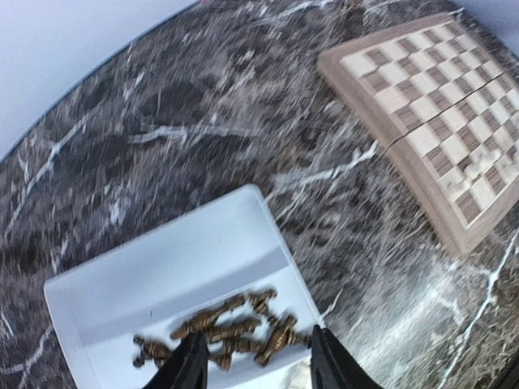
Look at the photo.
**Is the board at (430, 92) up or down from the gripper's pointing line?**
up

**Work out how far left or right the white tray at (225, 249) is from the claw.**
left by 3.0 cm

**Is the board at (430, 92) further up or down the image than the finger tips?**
up

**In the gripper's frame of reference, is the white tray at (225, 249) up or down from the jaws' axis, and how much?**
down by 7.2 cm

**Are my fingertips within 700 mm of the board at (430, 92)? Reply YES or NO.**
YES

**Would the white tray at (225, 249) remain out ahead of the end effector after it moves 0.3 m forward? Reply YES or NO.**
NO

